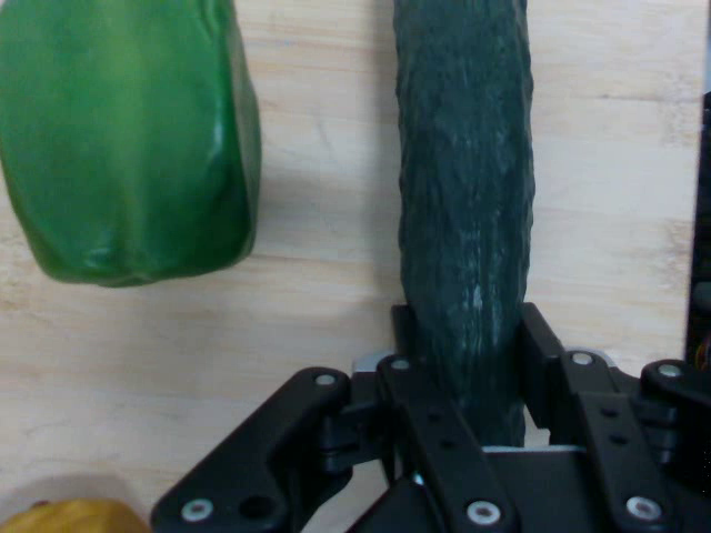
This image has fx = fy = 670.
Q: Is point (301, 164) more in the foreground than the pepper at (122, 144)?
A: No.
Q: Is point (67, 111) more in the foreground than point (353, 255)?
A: Yes.
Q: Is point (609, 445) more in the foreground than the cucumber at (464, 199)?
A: Yes.
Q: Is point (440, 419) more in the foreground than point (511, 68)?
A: Yes.
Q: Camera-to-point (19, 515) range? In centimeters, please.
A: Approx. 18.7 centimeters.
